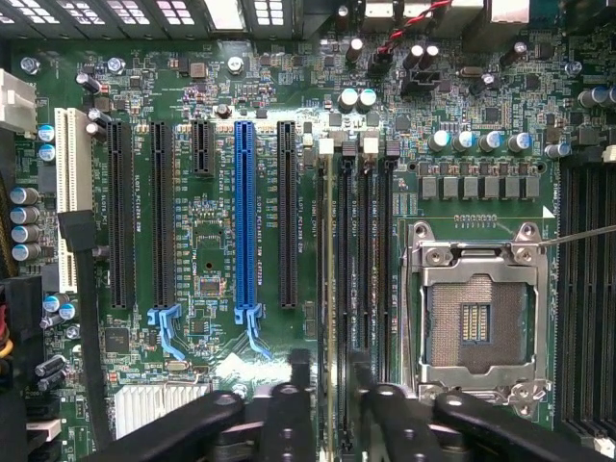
Prompt: How far do you reckon point 389,346 is from the square silver processor socket at 476,322? No need to be exact.
Response: About 47 mm.

Prompt: How far do you reckon the ram at 332,290 is from the green motherboard at 213,250? No need to be exact.
Response: About 63 mm.

Prompt: How far do you reckon point 76,141 is from point 99,386? No need to be exact.
Response: About 119 mm.

